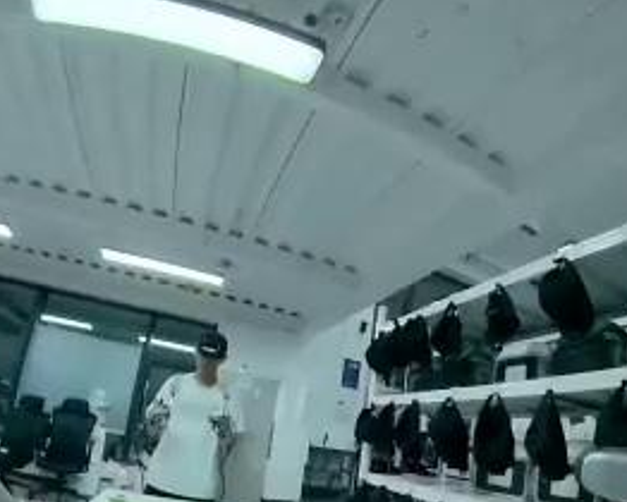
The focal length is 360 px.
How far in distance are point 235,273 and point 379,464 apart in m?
2.98

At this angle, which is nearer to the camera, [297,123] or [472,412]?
[472,412]

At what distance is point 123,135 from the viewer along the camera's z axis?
2.43 m

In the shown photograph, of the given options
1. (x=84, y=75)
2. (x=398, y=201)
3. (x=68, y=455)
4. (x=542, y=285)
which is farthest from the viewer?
(x=68, y=455)

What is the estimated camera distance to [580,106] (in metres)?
1.68

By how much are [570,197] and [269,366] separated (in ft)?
13.24

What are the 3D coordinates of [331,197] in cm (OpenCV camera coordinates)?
(13.4, -40.9, 280.4)

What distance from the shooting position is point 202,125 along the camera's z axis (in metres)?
2.32

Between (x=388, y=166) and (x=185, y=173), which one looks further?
(x=185, y=173)

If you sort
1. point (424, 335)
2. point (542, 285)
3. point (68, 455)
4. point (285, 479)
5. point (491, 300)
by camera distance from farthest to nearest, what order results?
point (285, 479) → point (68, 455) → point (424, 335) → point (491, 300) → point (542, 285)

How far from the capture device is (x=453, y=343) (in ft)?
4.66

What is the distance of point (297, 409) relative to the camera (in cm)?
449.9

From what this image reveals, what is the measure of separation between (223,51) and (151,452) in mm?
1913

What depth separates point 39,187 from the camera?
9.913 ft

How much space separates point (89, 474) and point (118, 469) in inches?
13.73

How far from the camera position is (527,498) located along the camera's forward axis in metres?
1.01

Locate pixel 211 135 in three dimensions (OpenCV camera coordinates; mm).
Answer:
(-654, -774, 2396)

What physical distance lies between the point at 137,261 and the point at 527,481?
3549 millimetres

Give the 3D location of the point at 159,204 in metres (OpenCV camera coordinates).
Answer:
(-1.346, -0.450, 3.156)

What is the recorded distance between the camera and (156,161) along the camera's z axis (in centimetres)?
266.5

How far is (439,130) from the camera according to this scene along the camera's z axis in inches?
79.98

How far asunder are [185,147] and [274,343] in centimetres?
323.5

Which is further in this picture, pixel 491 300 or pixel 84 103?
pixel 84 103
